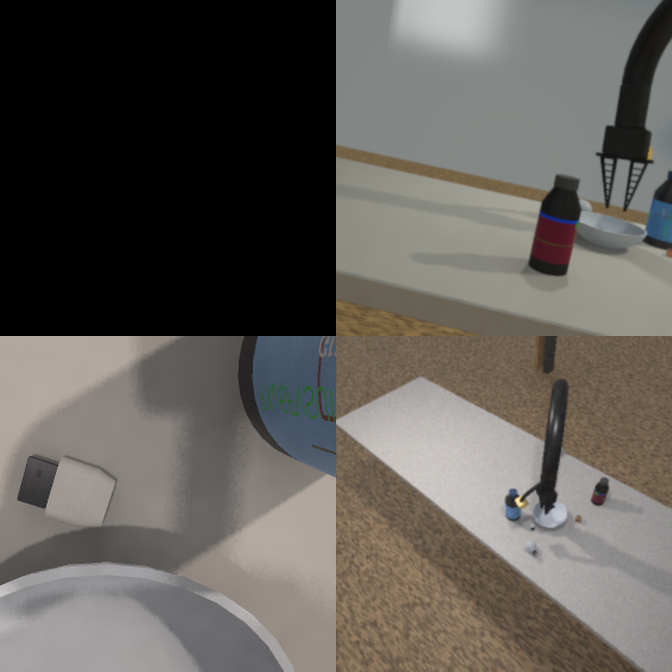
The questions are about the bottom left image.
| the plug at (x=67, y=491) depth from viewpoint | 13.3 cm |
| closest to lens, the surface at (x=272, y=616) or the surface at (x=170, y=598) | The surface at (x=170, y=598) |
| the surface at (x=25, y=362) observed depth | 12.9 cm |
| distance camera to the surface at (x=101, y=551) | 14.7 cm |
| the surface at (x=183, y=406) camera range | 13.8 cm |
